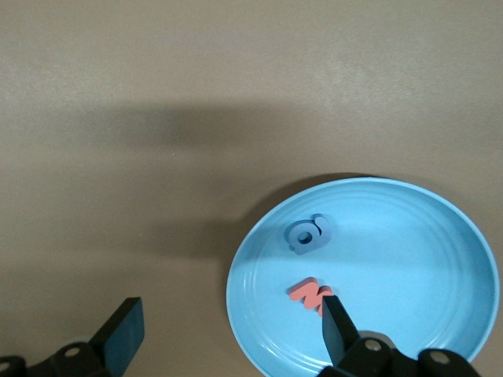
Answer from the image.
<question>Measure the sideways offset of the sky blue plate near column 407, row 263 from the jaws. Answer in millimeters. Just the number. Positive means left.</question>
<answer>-130</answer>
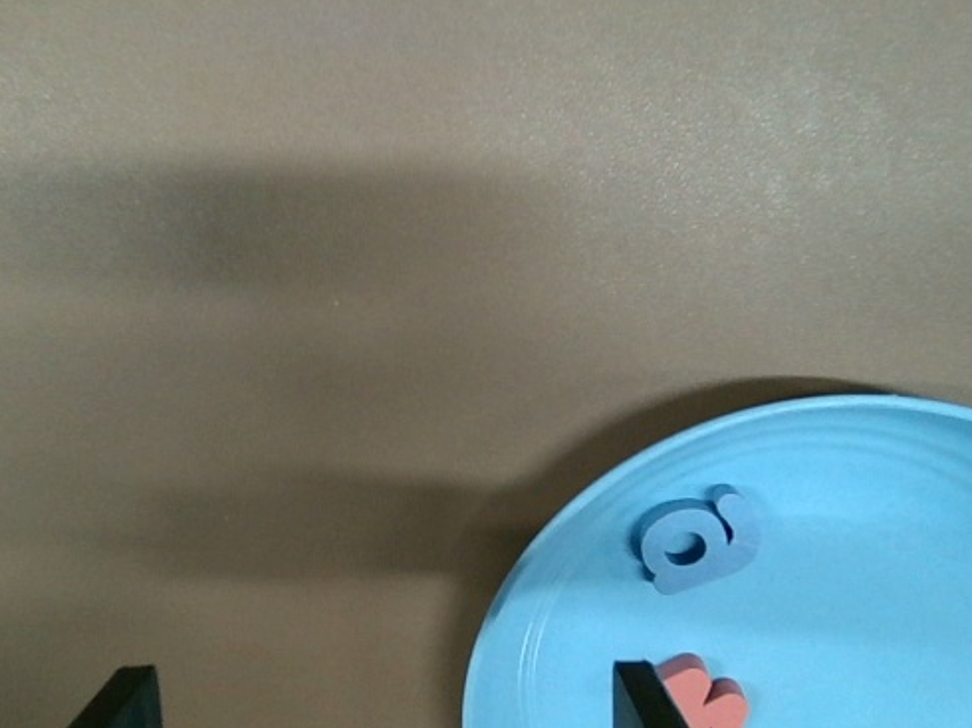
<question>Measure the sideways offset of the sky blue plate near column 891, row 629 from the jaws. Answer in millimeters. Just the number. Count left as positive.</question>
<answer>-142</answer>
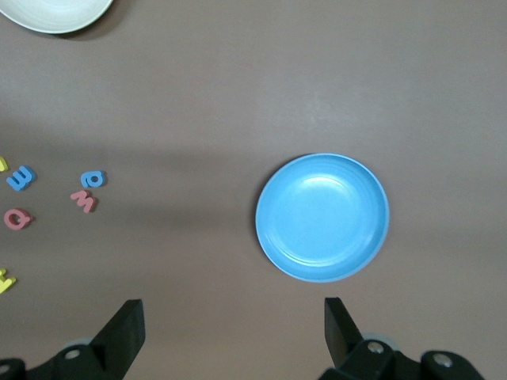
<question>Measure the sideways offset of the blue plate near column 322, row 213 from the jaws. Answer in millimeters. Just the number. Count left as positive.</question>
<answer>-117</answer>
